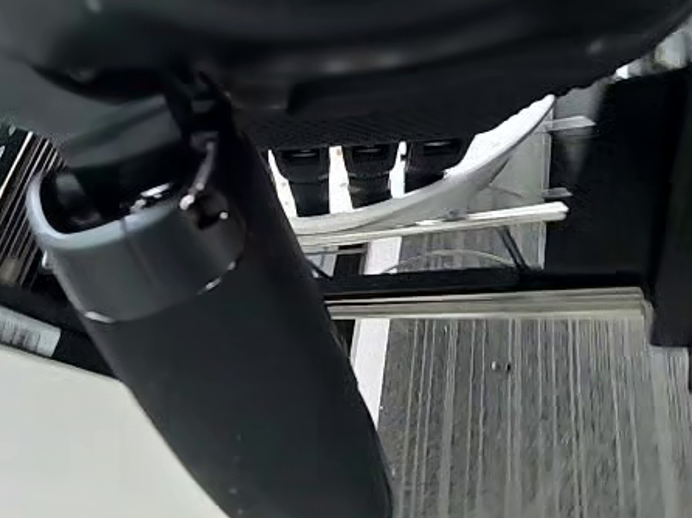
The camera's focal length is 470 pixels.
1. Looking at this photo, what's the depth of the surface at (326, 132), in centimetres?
7.0 centimetres.
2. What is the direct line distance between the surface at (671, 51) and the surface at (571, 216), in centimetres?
6.5 centimetres.
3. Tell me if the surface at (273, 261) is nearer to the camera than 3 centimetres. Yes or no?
No.
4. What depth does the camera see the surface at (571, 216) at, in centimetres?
18.4 centimetres.
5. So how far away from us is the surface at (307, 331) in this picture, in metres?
0.068 metres.
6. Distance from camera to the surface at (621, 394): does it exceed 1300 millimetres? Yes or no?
No.
